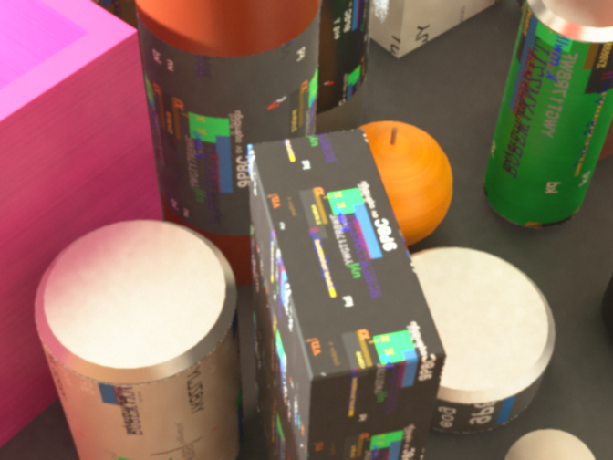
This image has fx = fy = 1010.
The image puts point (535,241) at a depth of five hundred thirty millimetres.
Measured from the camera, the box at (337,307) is two hundred ninety-three millimetres away.
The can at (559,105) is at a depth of four hundred sixty-four millimetres.
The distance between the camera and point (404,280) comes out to three hundred millimetres.
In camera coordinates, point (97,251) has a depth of three hundred eighty-one millimetres.
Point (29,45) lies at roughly four hundred ten millimetres from the camera.
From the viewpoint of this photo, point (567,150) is four hundred eighty-five millimetres away.
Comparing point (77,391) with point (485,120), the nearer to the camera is point (77,391).
